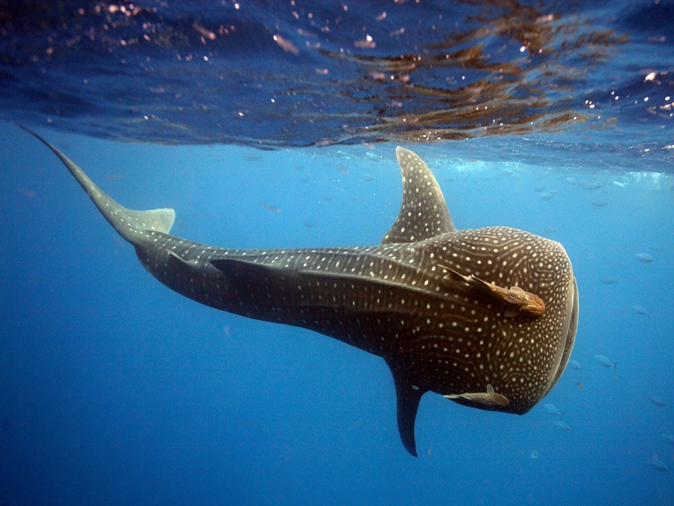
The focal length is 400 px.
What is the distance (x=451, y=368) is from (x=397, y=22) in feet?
17.4

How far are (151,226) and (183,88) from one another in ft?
16.3

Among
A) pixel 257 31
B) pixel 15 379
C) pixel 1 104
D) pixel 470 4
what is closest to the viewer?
pixel 470 4

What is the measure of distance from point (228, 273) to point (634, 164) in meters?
24.1

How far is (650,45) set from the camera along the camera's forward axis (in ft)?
21.9

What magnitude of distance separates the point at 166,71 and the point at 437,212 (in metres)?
7.80

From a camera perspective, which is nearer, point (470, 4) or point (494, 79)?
point (470, 4)

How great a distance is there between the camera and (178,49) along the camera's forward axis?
25.7 ft

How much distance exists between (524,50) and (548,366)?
627cm

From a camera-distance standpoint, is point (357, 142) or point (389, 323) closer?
point (389, 323)

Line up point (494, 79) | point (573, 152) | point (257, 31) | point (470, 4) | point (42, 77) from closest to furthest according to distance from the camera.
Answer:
point (470, 4)
point (257, 31)
point (494, 79)
point (42, 77)
point (573, 152)

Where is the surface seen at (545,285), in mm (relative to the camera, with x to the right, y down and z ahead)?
(1529, 235, 2920)

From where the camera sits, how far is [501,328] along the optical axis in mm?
2877

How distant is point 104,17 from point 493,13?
6213 mm

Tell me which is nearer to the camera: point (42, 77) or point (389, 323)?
point (389, 323)

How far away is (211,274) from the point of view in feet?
15.5

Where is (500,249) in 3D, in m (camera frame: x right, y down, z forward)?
(1.28, -0.03, 3.11)

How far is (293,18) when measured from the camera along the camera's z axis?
20.3 feet

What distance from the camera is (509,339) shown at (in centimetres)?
287

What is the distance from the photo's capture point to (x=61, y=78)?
33.1 ft

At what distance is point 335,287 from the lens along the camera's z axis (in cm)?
359

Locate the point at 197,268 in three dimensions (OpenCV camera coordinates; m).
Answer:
(-1.72, 0.20, 4.93)

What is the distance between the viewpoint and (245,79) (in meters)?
9.28
